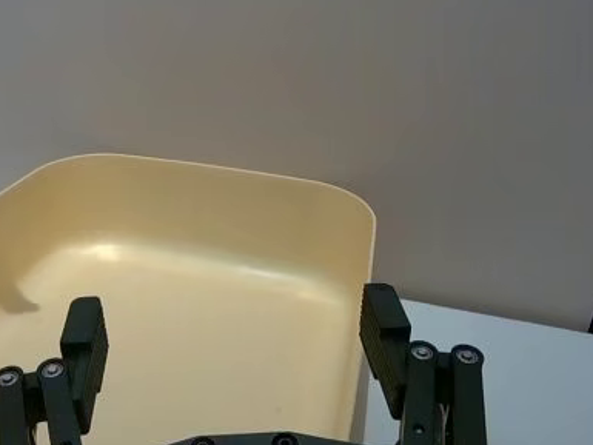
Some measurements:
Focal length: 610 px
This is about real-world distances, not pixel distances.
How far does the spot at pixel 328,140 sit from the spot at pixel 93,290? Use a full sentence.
The direct distance between the spot at pixel 93,290 and the spot at pixel 328,140 works out to 0.199 m.
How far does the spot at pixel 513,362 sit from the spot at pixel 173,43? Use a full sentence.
The direct distance between the spot at pixel 173,43 and the spot at pixel 513,362 works out to 0.308 m.
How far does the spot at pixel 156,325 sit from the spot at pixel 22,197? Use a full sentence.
The direct distance between the spot at pixel 22,197 and the spot at pixel 156,325 works out to 0.133 m.
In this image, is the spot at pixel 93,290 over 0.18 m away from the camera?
yes
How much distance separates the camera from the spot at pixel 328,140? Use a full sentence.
The distance from the camera to the spot at pixel 328,140 is 0.424 m.
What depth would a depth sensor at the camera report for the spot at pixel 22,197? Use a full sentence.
The camera's distance to the spot at pixel 22,197 comes out to 0.410 m.
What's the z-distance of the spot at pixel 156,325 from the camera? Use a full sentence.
In this image, the depth of the spot at pixel 156,325 is roughly 0.400 m.
